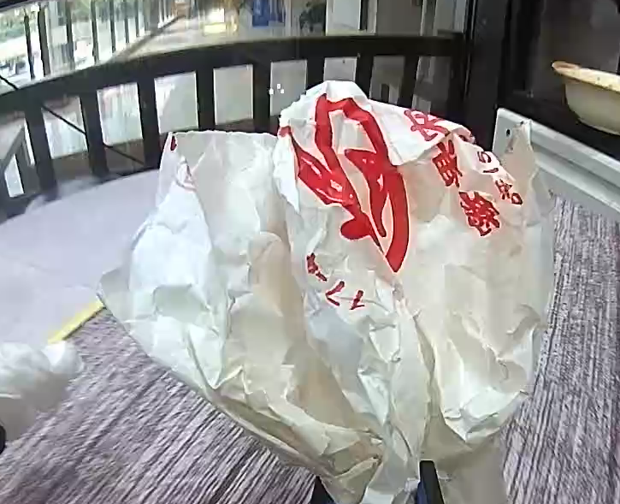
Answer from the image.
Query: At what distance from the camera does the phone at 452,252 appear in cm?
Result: I can't see the phone here.
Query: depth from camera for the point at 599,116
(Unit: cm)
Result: 63.1 centimetres
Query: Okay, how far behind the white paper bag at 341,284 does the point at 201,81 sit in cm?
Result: 112.8 centimetres
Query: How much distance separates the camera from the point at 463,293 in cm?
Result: 11.6 centimetres
